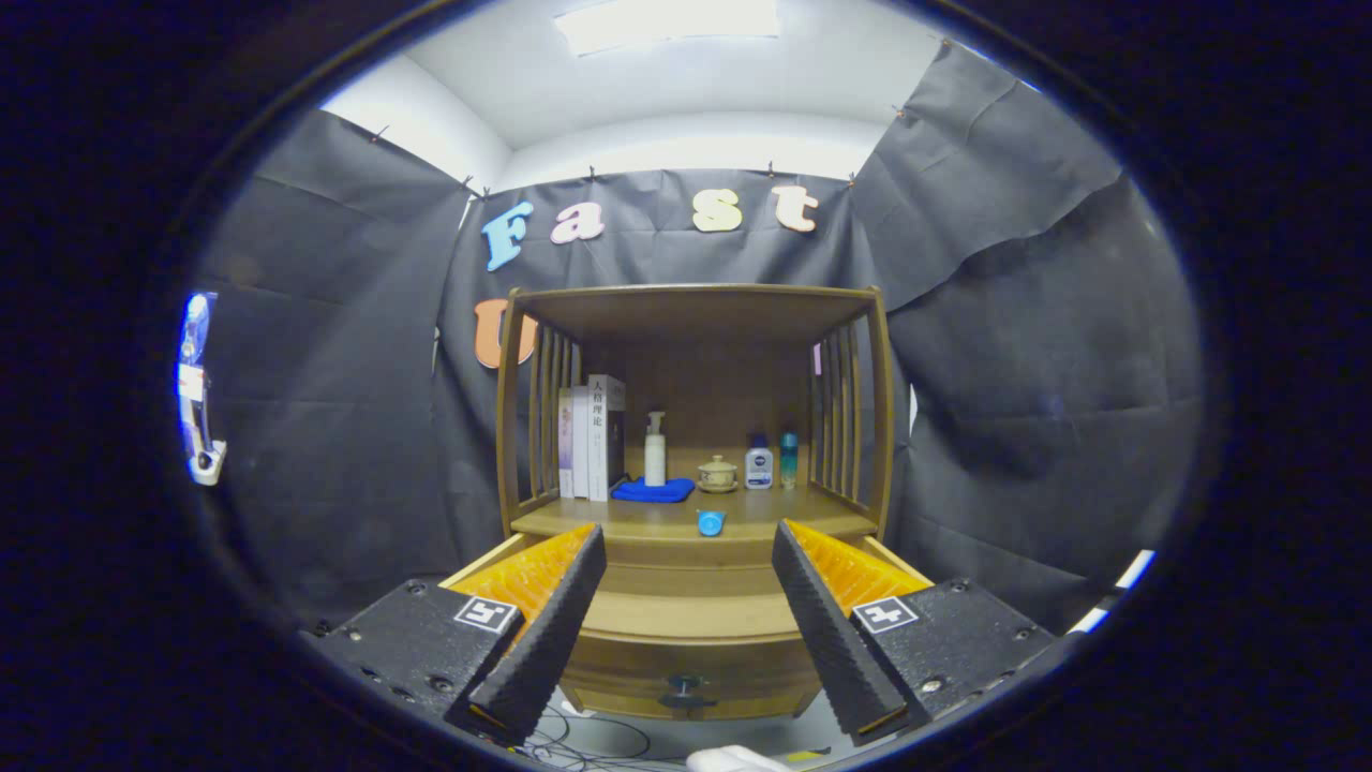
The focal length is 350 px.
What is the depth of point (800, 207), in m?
1.203
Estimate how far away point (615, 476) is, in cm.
67.5
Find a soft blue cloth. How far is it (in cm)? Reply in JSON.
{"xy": [630, 491], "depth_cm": 62.5}
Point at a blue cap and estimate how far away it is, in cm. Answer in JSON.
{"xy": [712, 518], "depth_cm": 43.5}
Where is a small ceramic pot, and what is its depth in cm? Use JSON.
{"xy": [716, 473], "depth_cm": 68.4}
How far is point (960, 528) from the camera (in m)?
0.630
